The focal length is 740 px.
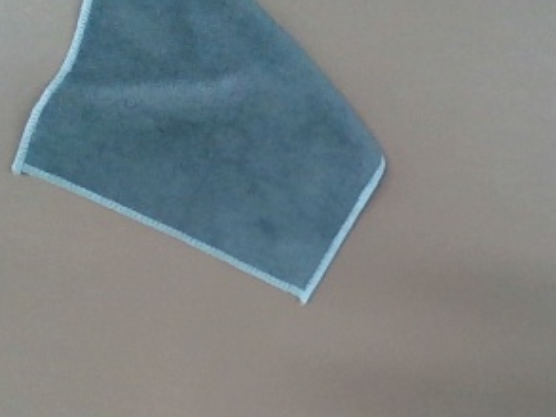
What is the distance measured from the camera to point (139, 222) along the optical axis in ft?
1.801

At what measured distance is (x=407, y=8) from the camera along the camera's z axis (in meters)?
0.525

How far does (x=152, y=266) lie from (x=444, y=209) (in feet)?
0.732

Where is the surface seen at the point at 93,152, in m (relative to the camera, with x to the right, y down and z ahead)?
(-0.134, -0.040, 0.539)

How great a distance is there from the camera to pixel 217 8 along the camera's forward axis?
52.1 centimetres

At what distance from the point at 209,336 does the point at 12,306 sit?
0.154 m

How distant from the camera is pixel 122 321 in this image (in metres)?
0.562

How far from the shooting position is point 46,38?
0.525m

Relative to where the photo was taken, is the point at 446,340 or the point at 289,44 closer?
the point at 289,44

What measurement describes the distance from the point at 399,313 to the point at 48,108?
0.302m

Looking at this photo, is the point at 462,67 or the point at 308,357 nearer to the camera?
the point at 462,67

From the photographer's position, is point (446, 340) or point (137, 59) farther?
point (446, 340)

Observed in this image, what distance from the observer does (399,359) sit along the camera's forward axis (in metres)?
0.571

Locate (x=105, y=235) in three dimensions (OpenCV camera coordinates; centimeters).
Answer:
(-13.0, 2.1, 55.0)

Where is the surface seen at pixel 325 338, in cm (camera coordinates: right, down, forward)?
(3.7, 10.2, 56.7)

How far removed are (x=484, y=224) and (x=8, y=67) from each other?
1.199 feet

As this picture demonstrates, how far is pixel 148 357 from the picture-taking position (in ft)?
1.863

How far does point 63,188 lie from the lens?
0.543 metres

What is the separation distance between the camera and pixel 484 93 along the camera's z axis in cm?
53.6

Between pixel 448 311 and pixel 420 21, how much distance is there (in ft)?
0.709

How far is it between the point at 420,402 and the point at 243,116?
0.264 meters
